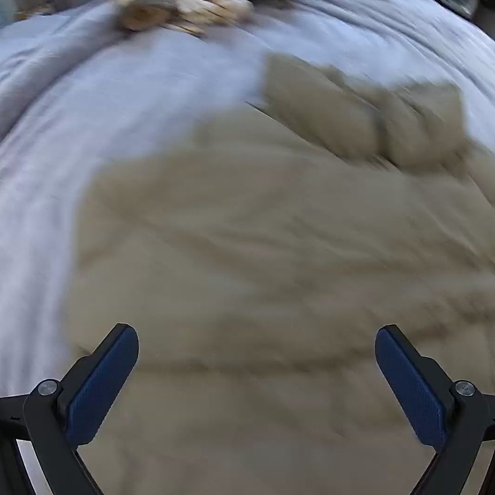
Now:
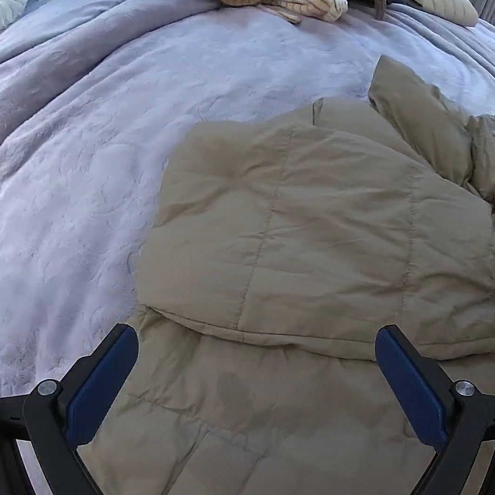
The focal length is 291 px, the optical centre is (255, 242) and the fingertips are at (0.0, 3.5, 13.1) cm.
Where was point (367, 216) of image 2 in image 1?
[254, 225]
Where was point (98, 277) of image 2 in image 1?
[42, 327]
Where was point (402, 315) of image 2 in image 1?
[307, 317]
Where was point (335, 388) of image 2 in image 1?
[261, 400]
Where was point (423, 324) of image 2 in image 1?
[334, 321]
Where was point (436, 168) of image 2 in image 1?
[338, 153]
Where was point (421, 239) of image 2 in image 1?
[314, 237]
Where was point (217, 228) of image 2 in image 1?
[124, 265]
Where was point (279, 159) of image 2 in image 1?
[168, 187]
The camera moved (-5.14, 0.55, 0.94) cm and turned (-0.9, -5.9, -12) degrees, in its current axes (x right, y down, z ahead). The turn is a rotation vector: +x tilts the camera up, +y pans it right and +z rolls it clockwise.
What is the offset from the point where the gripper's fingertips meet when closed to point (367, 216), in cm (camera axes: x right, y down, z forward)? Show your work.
Match in image 1: (254, 225)
Lens distortion: too large to triangulate
Depth by eye: about 17.9 cm
Right of the camera: about 7.3 cm
Down from the camera: about -1.7 cm
Offset = (right, down, depth) - fingertips = (7.3, -1.7, 17.9) - (0.0, 3.5, 13.1) = (7.3, -5.2, 4.8) cm
Between the fingers? no
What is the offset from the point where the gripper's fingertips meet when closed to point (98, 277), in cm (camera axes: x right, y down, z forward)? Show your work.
Match in image 1: (42, 327)
Lens distortion: too large to triangulate
Depth by eye: about 21.5 cm
Right of the camera: about -13.0 cm
Down from the camera: about 2.9 cm
Offset = (right, down, depth) - fingertips = (-13.0, 2.9, 21.5) - (0.0, 3.5, 13.1) = (-13.0, -0.6, 8.4) cm
Between the fingers? no
